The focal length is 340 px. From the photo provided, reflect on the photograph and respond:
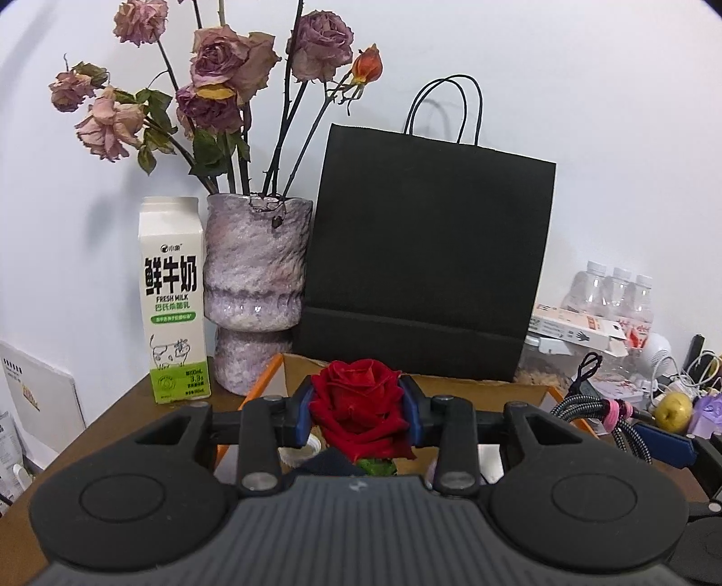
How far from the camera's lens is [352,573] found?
3.7 cm

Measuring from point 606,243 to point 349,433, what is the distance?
20.83 inches

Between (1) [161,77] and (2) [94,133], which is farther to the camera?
(1) [161,77]

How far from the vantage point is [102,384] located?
21.31 inches

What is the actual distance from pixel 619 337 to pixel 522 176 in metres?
0.228

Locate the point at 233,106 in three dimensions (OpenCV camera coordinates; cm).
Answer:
(-10.7, -16.6, 23.8)

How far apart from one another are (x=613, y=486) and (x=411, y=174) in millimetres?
329

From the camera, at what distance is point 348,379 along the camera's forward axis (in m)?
0.134

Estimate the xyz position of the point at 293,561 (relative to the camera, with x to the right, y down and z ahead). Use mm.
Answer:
(-10, 39, 39)

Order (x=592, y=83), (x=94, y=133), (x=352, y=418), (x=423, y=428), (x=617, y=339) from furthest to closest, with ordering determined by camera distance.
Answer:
(x=592, y=83) > (x=617, y=339) > (x=94, y=133) > (x=352, y=418) > (x=423, y=428)

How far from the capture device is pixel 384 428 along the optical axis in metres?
0.116

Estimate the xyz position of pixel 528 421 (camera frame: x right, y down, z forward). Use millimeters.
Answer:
(51, 37, 88)

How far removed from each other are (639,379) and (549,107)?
1.595ft

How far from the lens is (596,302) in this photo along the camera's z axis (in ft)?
1.423

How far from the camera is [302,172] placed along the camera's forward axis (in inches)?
17.19

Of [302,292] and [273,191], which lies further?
[302,292]

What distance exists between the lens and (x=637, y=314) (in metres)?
0.421

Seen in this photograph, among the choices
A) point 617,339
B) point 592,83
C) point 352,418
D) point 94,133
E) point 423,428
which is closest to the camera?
point 423,428

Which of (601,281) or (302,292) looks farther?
(601,281)

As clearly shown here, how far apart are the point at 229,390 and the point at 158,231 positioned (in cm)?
21.1

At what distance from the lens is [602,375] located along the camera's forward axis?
1.367 feet

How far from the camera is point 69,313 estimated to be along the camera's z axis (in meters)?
0.503

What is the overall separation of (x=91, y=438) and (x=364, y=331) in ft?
1.076
